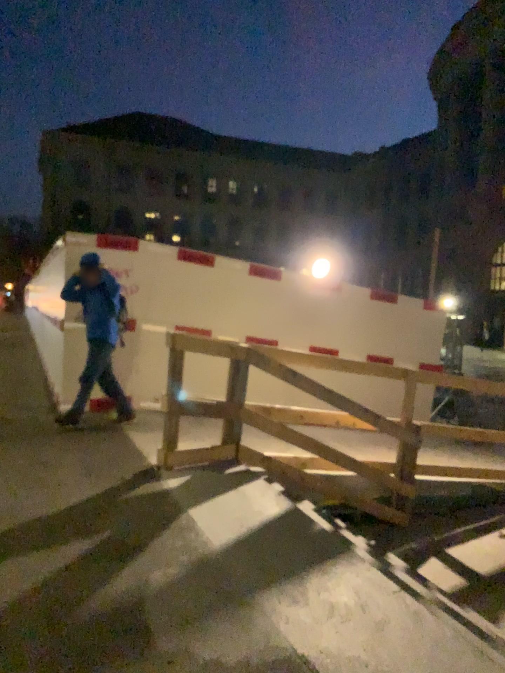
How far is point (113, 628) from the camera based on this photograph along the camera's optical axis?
91.2 inches

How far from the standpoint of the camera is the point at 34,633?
227cm

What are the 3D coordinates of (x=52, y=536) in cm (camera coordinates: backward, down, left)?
(-318, 116, 112)

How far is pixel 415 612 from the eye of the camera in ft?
8.12

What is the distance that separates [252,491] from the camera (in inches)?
155

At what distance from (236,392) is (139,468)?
992mm

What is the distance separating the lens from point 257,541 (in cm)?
314

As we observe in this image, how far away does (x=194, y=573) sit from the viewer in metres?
2.78

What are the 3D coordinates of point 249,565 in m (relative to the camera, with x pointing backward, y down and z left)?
(-2.87, 1.20, 0.01)

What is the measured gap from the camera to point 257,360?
4688 millimetres

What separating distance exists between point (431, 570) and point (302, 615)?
240cm

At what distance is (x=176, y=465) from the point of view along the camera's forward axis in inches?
177

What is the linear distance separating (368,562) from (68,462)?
259cm

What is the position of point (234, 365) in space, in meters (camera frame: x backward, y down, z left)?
(-4.70, 0.30, 0.14)

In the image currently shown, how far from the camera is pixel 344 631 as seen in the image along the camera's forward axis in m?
2.31
